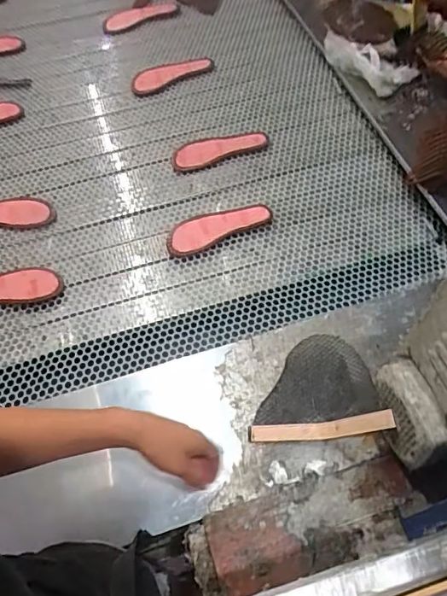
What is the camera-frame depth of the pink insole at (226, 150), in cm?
105.8
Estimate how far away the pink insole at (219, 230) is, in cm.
98.3
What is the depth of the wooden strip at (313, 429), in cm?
71.0
